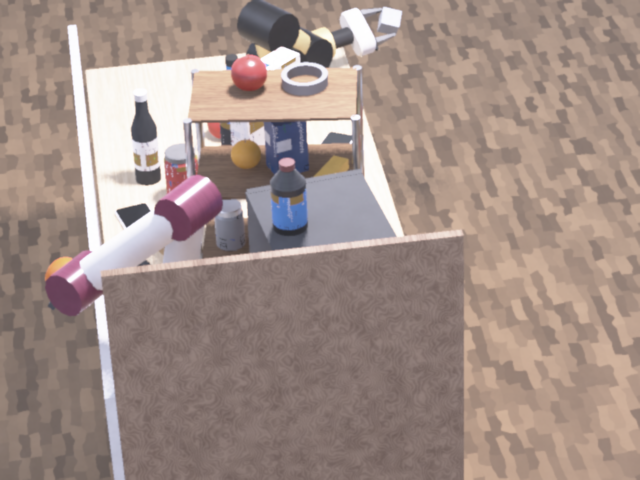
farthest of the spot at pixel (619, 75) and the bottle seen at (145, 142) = The spot at pixel (619, 75).
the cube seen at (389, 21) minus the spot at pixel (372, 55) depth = -4.4 ft.
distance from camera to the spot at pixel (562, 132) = 20.4 ft.
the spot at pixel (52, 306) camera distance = 14.3 ft.
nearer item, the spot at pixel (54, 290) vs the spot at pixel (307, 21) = The spot at pixel (54, 290).
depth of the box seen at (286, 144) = 14.8 ft.
